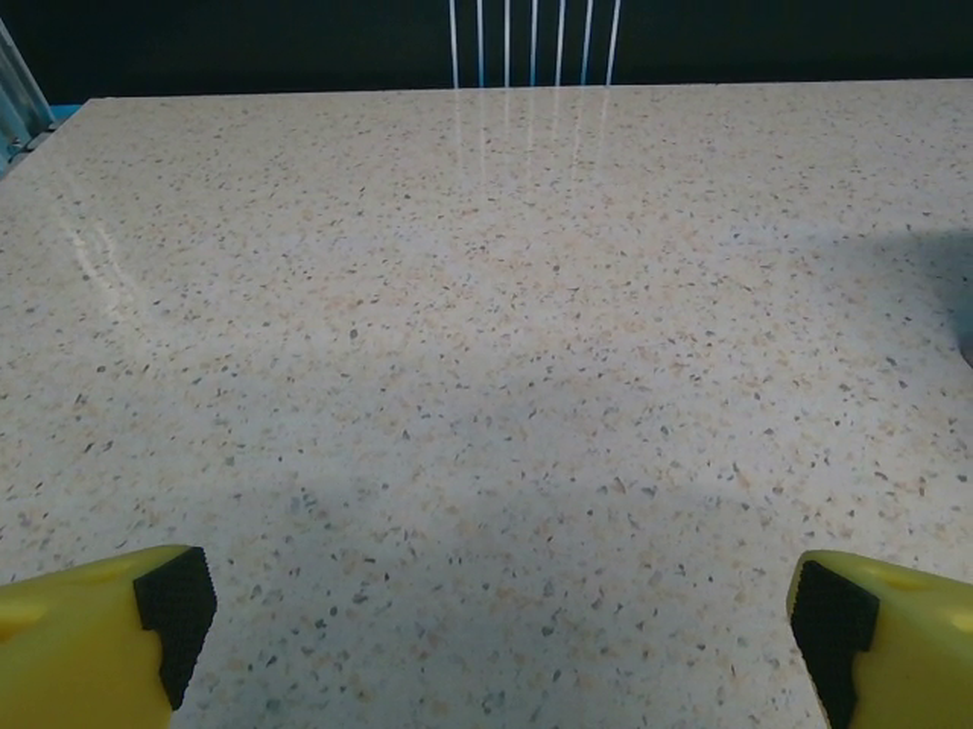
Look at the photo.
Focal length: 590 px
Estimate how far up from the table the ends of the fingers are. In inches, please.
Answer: 3.0
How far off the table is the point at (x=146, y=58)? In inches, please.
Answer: 0.7
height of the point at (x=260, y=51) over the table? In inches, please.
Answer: 0.8
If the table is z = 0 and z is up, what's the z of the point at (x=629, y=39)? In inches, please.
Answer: 0.9
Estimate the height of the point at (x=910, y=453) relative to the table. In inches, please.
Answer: 0.0
